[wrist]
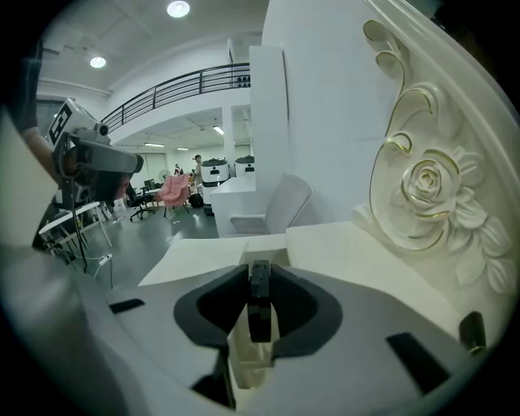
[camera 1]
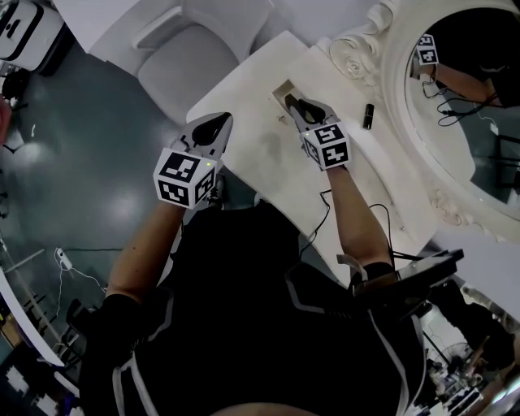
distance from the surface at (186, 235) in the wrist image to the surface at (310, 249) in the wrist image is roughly 2.0 m
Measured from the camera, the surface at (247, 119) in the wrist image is 3.3 m away.
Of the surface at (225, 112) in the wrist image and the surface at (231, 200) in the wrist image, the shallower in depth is the surface at (231, 200) in the wrist image.
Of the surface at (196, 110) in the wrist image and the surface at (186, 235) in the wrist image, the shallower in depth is the surface at (186, 235) in the wrist image.
